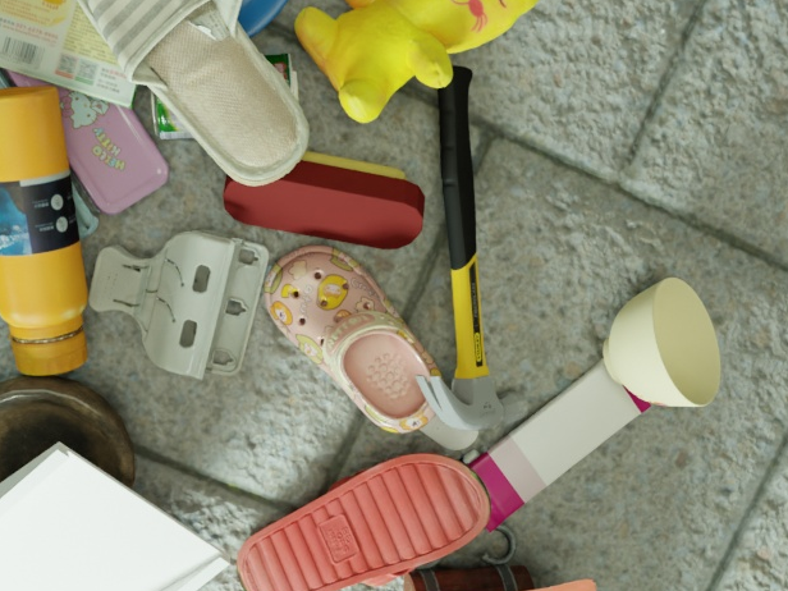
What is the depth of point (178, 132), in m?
0.961
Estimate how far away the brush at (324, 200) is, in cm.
101.4
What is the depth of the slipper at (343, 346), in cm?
102.8
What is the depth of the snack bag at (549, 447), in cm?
110.2
